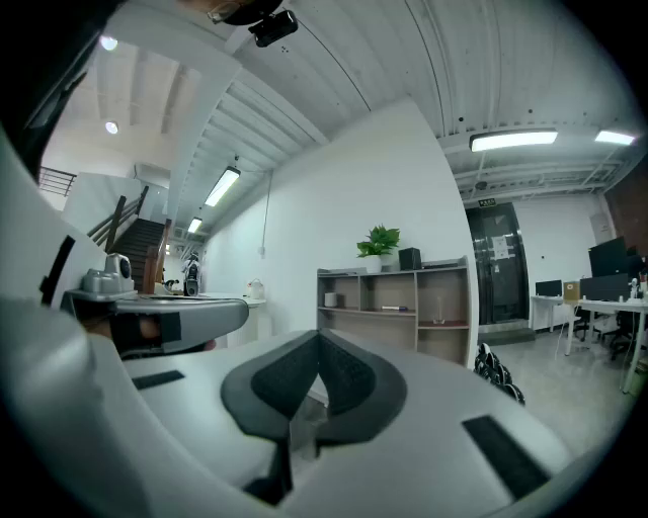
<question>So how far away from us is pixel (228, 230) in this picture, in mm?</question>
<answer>around 2838 mm</answer>
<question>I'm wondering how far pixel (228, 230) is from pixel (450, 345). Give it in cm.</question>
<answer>around 359.8 cm</answer>
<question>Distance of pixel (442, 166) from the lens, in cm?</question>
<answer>around 74.1 cm</answer>
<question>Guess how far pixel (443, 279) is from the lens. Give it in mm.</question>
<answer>around 689 mm</answer>
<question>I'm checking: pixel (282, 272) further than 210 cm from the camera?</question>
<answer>no</answer>
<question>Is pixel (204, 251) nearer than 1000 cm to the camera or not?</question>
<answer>yes</answer>
